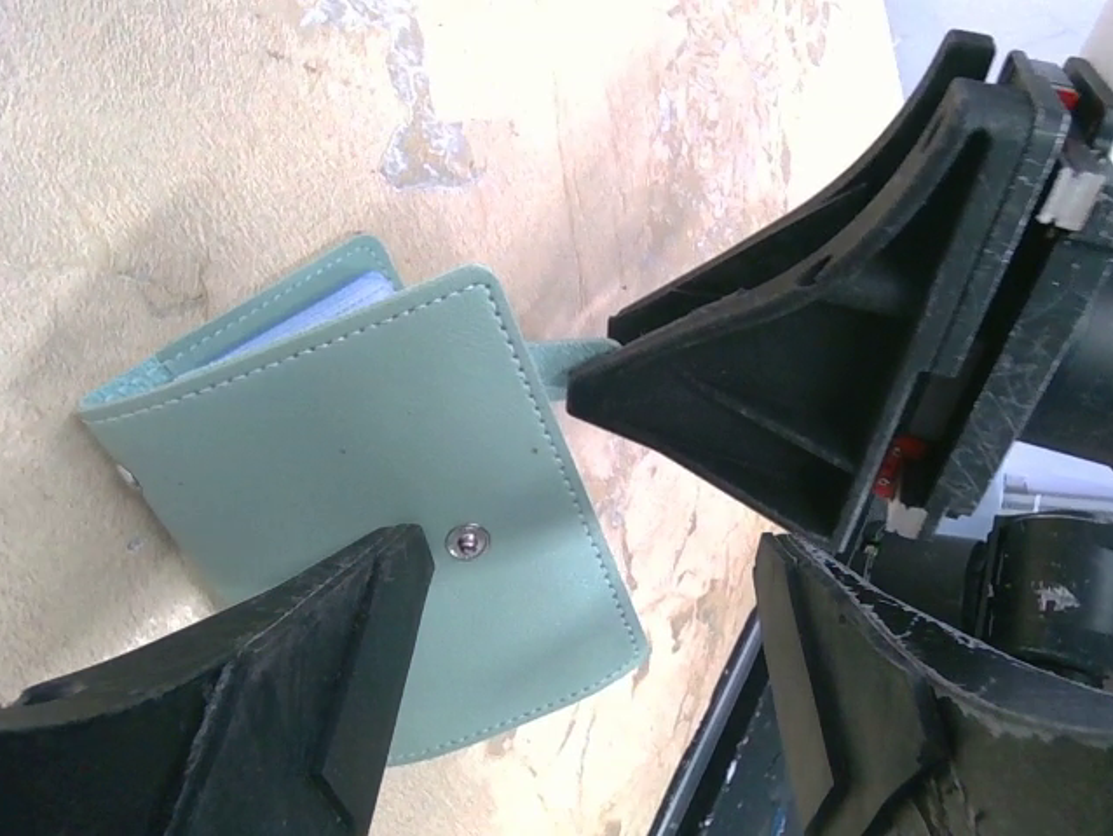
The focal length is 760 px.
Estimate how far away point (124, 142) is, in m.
0.145
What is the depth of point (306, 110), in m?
0.173
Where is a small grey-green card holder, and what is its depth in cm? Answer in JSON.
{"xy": [342, 416], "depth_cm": 14.1}
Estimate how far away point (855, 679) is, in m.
0.090
